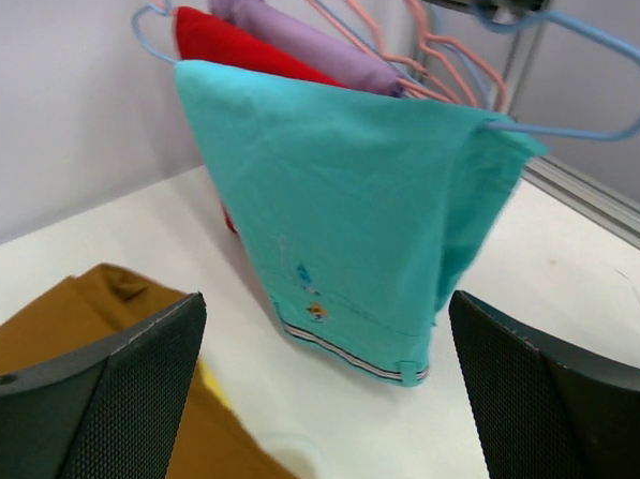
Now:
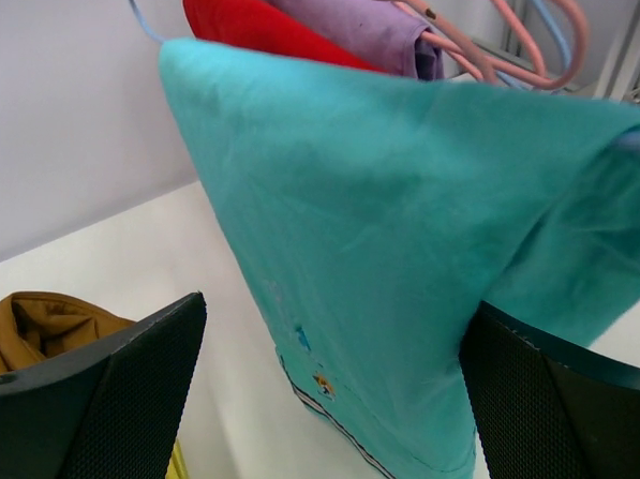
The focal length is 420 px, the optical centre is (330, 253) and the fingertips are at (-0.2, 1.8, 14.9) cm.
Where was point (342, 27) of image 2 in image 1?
[333, 67]
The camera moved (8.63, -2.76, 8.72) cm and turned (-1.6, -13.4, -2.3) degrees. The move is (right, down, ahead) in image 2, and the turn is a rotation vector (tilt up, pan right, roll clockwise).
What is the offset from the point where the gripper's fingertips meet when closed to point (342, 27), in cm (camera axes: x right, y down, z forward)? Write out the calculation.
Same point in image 1: (333, 67)
Lens distortion: small
Without the rotation = (333, 67) rotated by (1.6, 13.4, 2.3) degrees = (442, 49)
Parallax in x = 442 − 342 = 100 px
Pixels from centre = 442 − 330 = 112 px
Depth = (focal length × move right − pixels from centre × move ahead) / parallax = (420 × 8.63 − 112 × 8.72) / 100 = (3624.6 − 976.64) / 100 = 2647.96 / 100 = 26.5 cm
Right of the camera = (x − centre x) × depth / focal length = (342 − 330) × 26.5 / 420 = 0.8 cm
Down from the camera = (y − centre y) × depth / focal length = (27 − 253) × 26.5 / 420 = -14.3 cm
Offset = (right, down, depth) − fingertips = (0.8, -14.3, 26.5) − (-0.2, 1.8, 14.9) = (1.0, -16.1, 11.6) cm
If I closed now, would that point be between the fingertips? no
